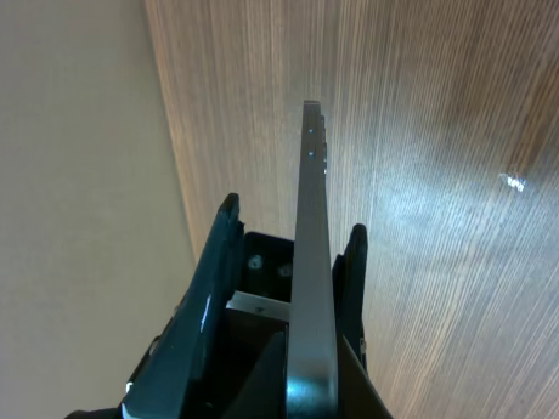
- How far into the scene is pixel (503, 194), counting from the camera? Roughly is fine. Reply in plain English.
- The distance between the lens and pixel (503, 194) is 27 cm.
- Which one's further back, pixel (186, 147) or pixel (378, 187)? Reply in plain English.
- Comparing pixel (378, 187) and pixel (186, 147), the more distant object is pixel (186, 147).
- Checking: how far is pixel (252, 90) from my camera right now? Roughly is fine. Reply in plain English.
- The camera is separated from pixel (252, 90) by 38 cm.
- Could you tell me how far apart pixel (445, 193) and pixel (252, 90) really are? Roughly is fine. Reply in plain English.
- The direct distance between pixel (445, 193) and pixel (252, 90) works out to 21 cm.
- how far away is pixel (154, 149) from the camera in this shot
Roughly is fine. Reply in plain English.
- The z-distance from the camera to pixel (154, 149) is 51 cm.
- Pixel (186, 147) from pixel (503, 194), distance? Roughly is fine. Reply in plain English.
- A string stretched from pixel (186, 147) to pixel (503, 194) would measure 37 cm.
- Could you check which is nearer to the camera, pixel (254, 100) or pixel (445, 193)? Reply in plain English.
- Comparing pixel (254, 100) and pixel (445, 193), the smaller distance from the camera belongs to pixel (445, 193).
